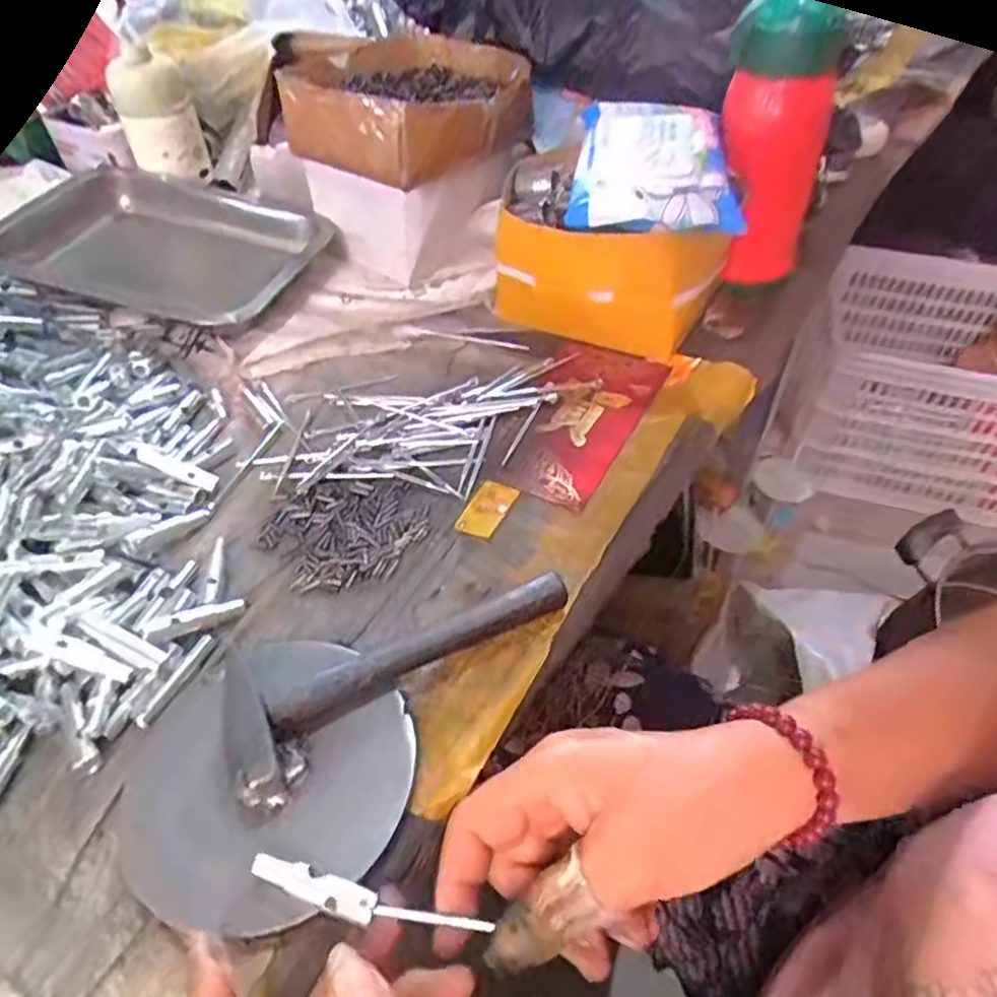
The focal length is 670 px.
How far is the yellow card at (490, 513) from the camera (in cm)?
41.3
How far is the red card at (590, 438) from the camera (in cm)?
46.8
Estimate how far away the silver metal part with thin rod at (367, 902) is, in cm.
25.7
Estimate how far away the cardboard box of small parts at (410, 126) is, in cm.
55.7
